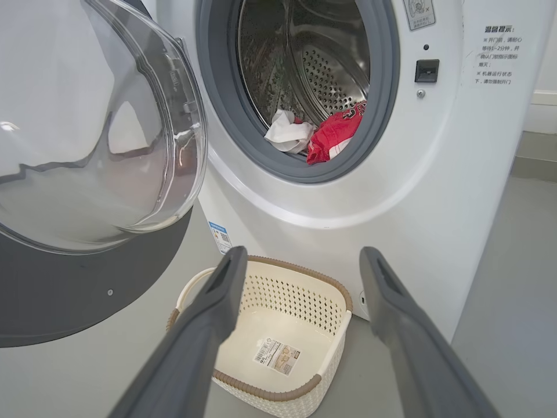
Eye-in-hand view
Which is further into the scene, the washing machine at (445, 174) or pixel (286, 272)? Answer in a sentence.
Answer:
Comparing the washing machine at (445, 174) with pixel (286, 272), the object at greater depth is pixel (286, 272).
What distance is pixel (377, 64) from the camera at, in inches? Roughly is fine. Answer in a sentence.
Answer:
Looking through the camera, pixel (377, 64) is about 11 inches away.
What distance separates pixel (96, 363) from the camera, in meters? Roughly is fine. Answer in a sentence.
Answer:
The camera is separated from pixel (96, 363) by 0.56 meters.
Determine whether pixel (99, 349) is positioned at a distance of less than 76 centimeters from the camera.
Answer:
yes
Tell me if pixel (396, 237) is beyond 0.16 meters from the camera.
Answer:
yes
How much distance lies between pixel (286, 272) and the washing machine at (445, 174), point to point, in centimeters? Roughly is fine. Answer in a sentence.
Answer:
As the crow flies, pixel (286, 272) to the washing machine at (445, 174) is 33 centimeters.
